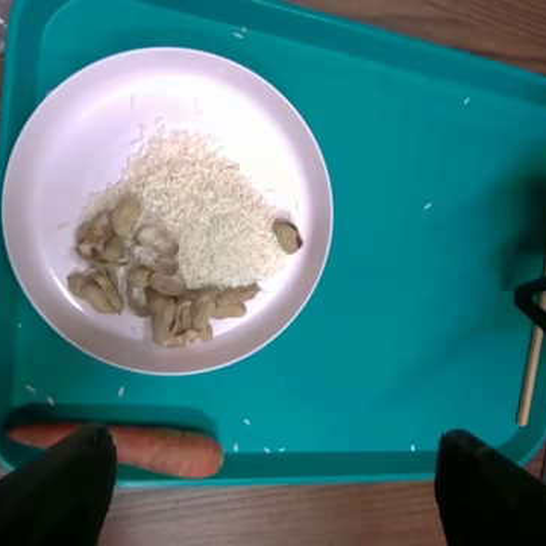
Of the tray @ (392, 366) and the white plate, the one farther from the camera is the tray.
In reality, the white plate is 18 centimetres wide.
